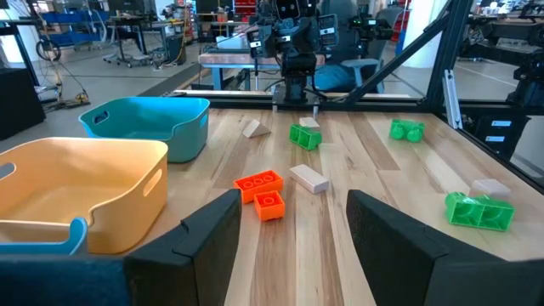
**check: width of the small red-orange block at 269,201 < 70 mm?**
Yes.

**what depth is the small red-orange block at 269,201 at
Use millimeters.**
~360 mm.

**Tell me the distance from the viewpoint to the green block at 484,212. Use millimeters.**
~331 mm.

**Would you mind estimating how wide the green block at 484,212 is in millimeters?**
~39 mm.

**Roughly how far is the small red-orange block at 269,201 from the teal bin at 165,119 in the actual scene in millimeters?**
~346 mm.

